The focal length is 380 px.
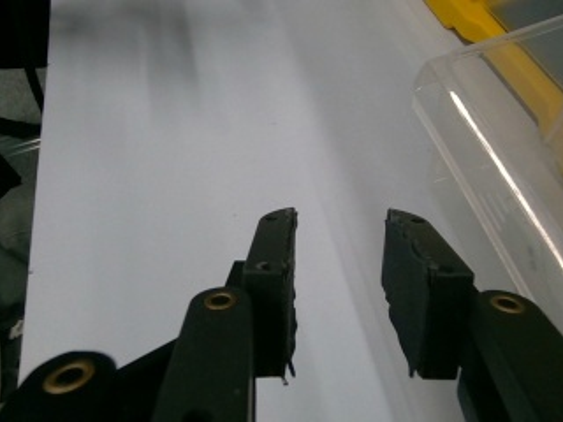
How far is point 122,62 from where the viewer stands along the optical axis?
0.330m

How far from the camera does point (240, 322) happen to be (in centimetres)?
6.5

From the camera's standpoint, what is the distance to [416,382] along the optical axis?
0.562ft

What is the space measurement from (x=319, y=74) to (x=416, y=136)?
3.51 inches

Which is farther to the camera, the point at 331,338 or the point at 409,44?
the point at 409,44

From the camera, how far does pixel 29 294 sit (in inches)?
9.18

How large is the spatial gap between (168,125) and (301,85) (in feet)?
0.334

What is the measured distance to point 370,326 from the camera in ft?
0.614

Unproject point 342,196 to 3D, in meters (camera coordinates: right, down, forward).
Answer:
(0.036, -0.009, 0.227)

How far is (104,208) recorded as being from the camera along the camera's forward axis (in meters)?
0.255

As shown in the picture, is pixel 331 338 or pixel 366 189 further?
pixel 366 189

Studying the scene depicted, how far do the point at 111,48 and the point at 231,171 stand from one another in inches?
7.47

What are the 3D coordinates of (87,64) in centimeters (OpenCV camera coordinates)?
(-16.7, -12.7, 33.8)

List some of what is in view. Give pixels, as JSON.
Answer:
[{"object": "clear drawer", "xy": [546, 176]}, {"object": "yellow organiser", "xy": [458, 16]}]

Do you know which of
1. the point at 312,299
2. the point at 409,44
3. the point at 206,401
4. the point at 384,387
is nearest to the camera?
the point at 206,401

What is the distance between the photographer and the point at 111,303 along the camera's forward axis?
22.0cm

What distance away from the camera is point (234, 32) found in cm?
32.4

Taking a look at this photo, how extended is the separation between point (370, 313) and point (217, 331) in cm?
14.2
